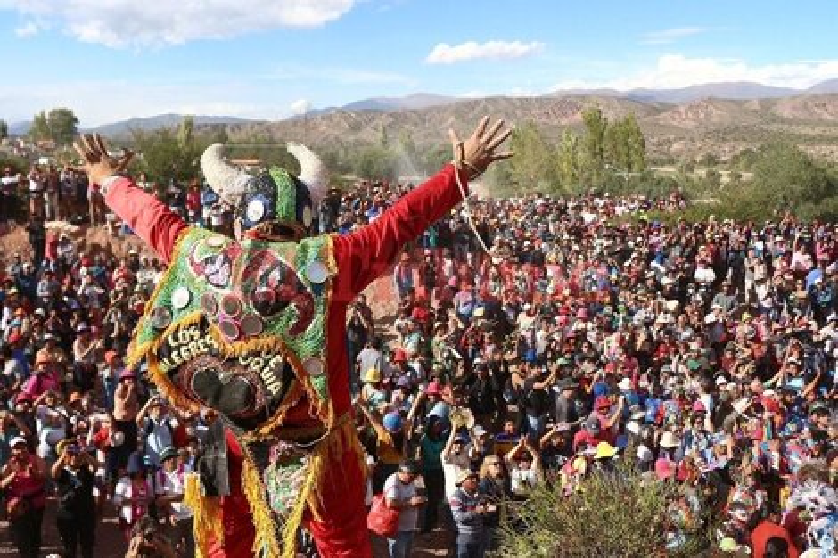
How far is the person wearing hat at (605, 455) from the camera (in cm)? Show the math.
Edges: (606, 441), (606, 472)
Actual size ≈ 26.0 cm
Apparent size = 472 - 441 = 31 px
Focal length ≈ 940 px
Distance from the camera = focal length · actual size / apparent size = 940 · 26.0 / 31 = 788.4 cm
